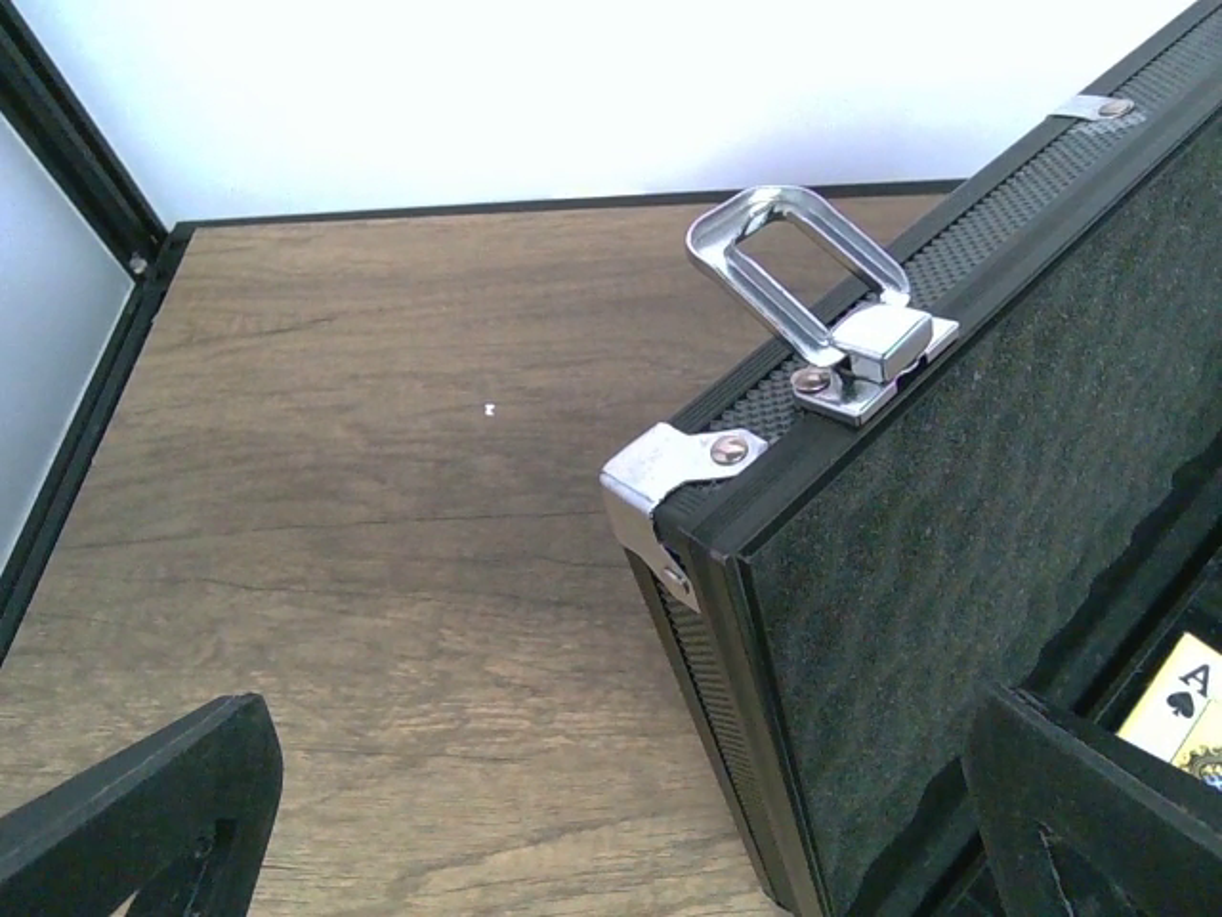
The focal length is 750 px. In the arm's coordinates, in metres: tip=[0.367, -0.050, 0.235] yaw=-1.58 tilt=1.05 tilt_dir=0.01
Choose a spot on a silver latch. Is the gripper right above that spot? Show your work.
Silver latch: pixel (860, 358)
Going straight down, the gripper lands at: (649, 902)
Gap right in the picture ≈ 0.037 m
Gap up in the picture ≈ 0.050 m
Picture right, in the arm's axes = (cos(yaw), sin(yaw)) = (cos(-1.58), sin(-1.58)) = (-0.009, -1.000)
Picture up, in the arm's axes = (-sin(yaw), cos(yaw)) = (1.000, -0.009)
Move = gap right × picture right + gap up × picture up = 0.037 × (-0.009, -1.000) + 0.050 × (1.000, -0.009) = (0.050, -0.037) m
New position = tip + move = (0.367, -0.050) + (0.050, -0.037) = (0.417, -0.087) m
Length of the move = √(0.050² + (-0.037)²) = 0.062 m
Lined up (within 0.02 m)? 0.062 ≥ 0.02, so no
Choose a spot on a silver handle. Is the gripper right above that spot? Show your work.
Silver handle: pixel (715, 237)
Going straight down, the gripper lands at: (649, 902)
Gap right in the picture ≈ 0.016 m
Gap up in the picture ≈ 0.074 m
Picture right, in the arm's axes = (cos(yaw), sin(yaw)) = (cos(-1.58), sin(-1.58)) = (-0.009, -1.000)
Picture up, in the arm's axes = (-sin(yaw), cos(yaw)) = (1.000, -0.009)
Move = gap right × picture right + gap up × picture up = 0.016 × (-0.009, -1.000) + 0.074 × (1.000, -0.009) = (0.074, -0.017) m
New position = tip + move = (0.367, -0.050) + (0.074, -0.017) = (0.441, -0.067) m
Length of the move = √(0.074² + (-0.017)²) = 0.076 m
Lined up (within 0.02 m)? 0.076 ≥ 0.02, so no
